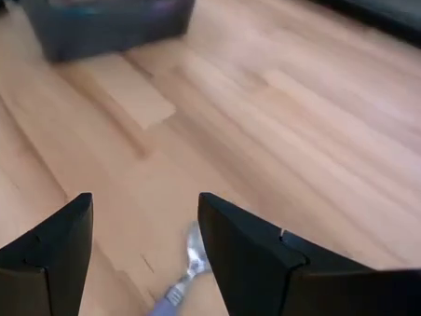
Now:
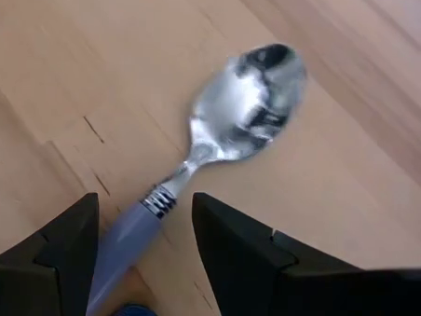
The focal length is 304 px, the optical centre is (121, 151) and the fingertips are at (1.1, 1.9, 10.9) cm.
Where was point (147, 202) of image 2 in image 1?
[168, 297]
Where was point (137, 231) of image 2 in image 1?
[164, 315]
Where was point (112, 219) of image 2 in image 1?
[150, 310]
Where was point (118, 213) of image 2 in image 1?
[153, 306]
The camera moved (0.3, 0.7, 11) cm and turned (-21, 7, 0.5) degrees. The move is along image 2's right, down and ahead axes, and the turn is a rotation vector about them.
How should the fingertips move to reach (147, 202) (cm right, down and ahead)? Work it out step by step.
In image 1: (168, 297)
Lens distortion: too large to triangulate
Depth ≈ 11.2 cm
Right of the camera = (x − centre x) × depth / focal length = (147 − 121) × 11.2 / 304 = 1.0 cm
Down from the camera = (y − centre y) × depth / focal length = (202 − 151) × 11.2 / 304 = 1.9 cm
Offset = (right, down, depth) − fingertips = (1.0, 1.9, 11.2) − (1.1, 1.9, 10.9) = (-0.1, 0.0, 0.3) cm
Between the fingers? yes
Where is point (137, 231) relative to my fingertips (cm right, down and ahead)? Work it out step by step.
In image 1: (164, 315)
Lens distortion: too large to triangulate
Depth ≈ 10.8 cm
Right of the camera = (x − centre x) × depth / focal length = (137 − 121) × 10.8 / 304 = 0.6 cm
Down from the camera = (y − centre y) × depth / focal length = (231 − 151) × 10.8 / 304 = 2.8 cm
Offset = (right, down, depth) − fingertips = (0.6, 2.8, 10.8) − (1.1, 1.9, 10.9) = (-0.5, 0.9, -0.1) cm
Between the fingers? yes
